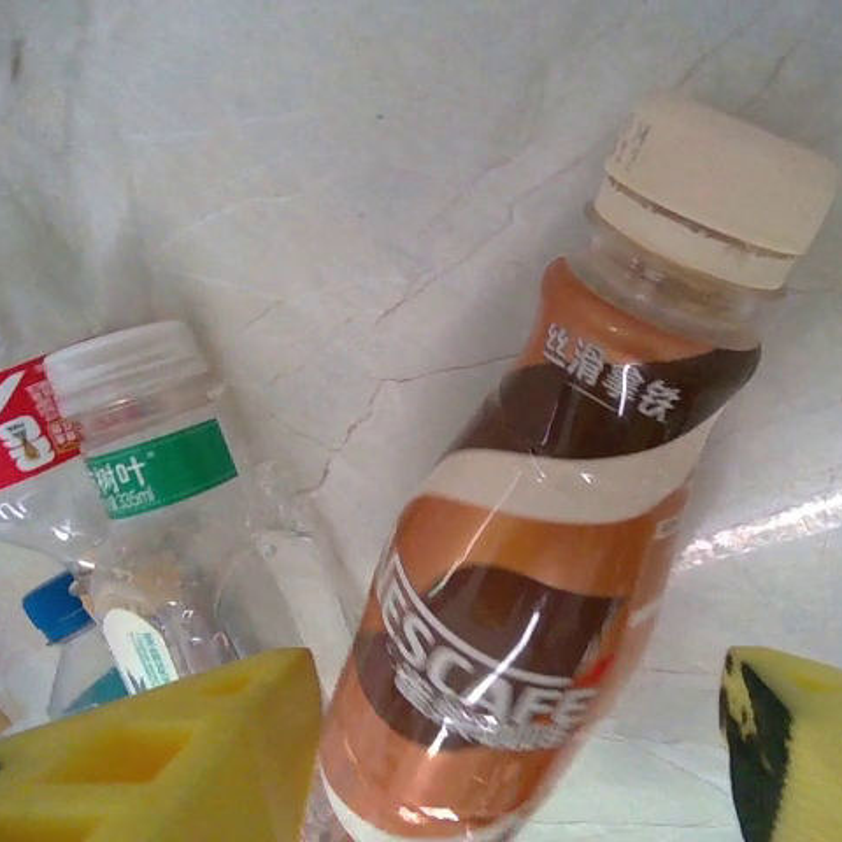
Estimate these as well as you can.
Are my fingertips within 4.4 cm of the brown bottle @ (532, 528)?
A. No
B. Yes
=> B
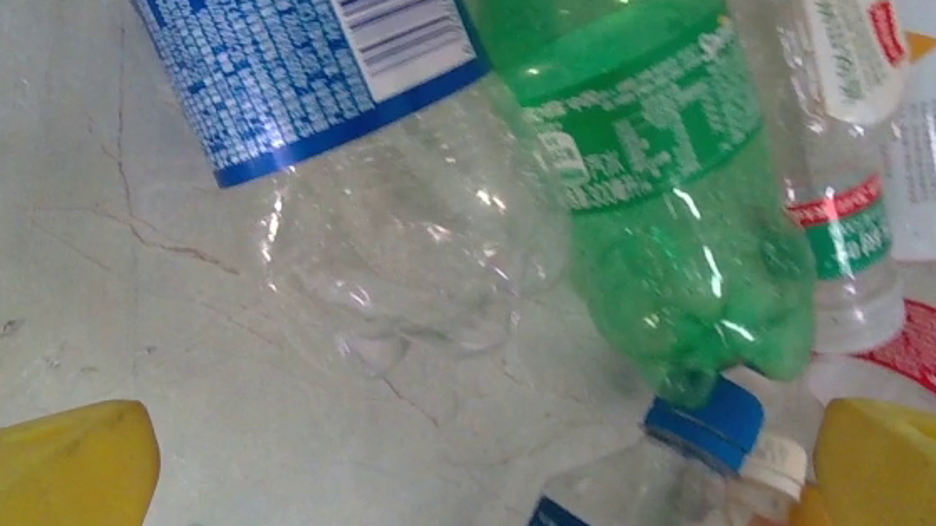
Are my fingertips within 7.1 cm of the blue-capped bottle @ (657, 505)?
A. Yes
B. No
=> B
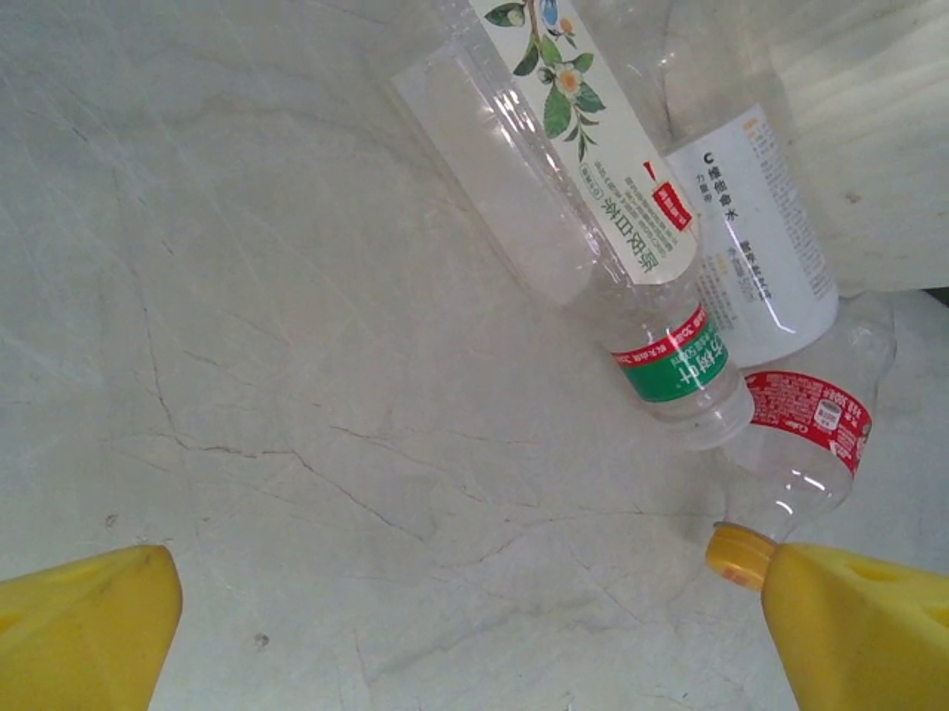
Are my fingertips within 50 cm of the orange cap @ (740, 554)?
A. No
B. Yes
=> B
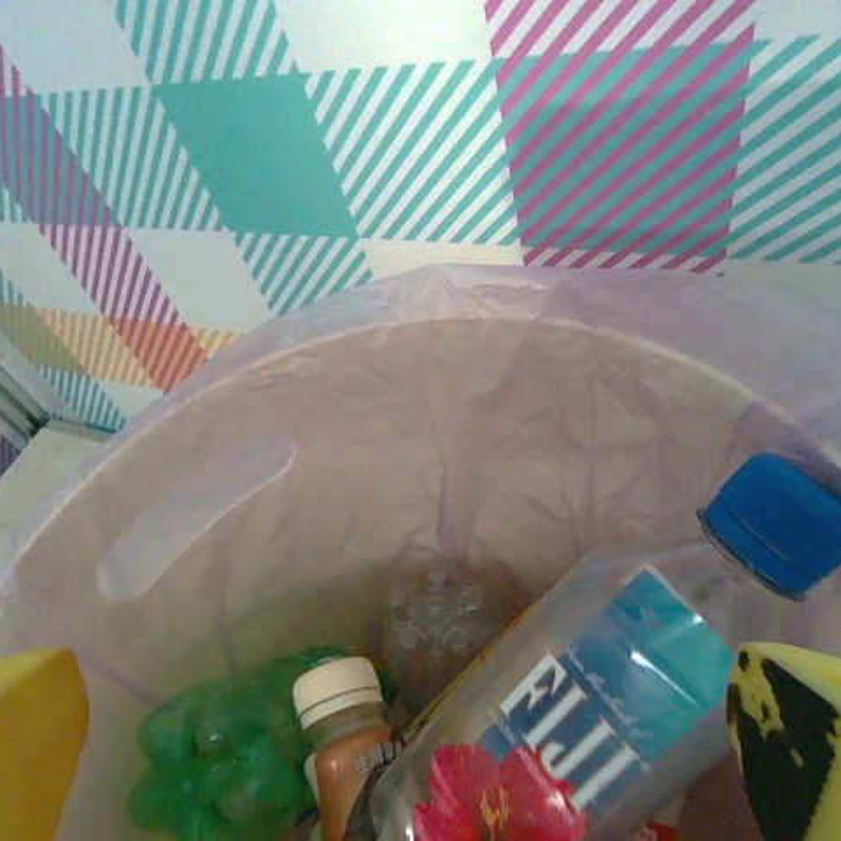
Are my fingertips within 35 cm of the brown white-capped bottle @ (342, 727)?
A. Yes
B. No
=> A
